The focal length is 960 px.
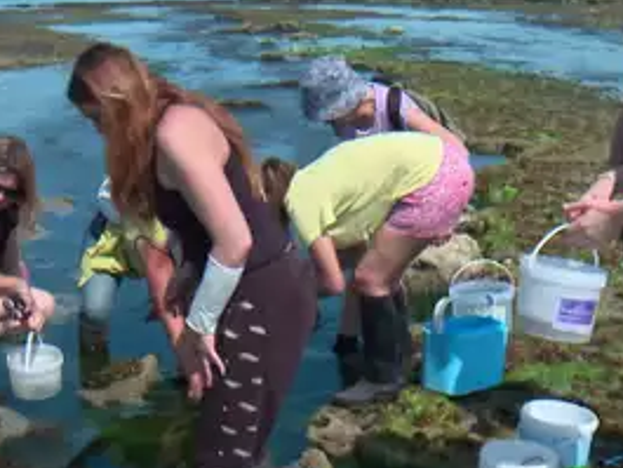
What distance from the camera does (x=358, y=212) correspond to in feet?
18.9

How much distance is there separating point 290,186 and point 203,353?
1886mm

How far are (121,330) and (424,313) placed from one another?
8.15 ft

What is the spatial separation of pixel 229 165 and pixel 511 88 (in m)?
20.8

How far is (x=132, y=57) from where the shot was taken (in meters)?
3.54

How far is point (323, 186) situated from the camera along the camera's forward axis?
5.56 metres

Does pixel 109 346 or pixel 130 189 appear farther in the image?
pixel 109 346

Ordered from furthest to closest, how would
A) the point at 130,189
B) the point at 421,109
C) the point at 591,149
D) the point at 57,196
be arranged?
the point at 591,149
the point at 57,196
the point at 421,109
the point at 130,189

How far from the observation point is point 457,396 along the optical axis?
6169mm

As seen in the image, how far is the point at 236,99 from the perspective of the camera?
21.5 meters

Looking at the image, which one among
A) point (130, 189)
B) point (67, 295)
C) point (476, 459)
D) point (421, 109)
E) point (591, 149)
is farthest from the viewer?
point (591, 149)

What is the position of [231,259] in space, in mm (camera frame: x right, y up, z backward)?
(-299, -96, -3572)

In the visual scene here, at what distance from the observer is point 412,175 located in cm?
564

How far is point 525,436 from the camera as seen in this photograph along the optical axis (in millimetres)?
5089

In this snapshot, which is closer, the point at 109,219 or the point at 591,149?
the point at 109,219

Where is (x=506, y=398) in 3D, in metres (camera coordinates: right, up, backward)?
(1.22, -1.04, -6.25)

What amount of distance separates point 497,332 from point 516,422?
57cm

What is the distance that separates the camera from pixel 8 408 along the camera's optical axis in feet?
20.1

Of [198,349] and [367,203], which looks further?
[367,203]

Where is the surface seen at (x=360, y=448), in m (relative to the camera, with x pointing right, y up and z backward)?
(0.28, -1.25, -5.67)

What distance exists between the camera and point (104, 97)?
3423 mm

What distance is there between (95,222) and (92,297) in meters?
0.58

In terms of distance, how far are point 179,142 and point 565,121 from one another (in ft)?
52.8
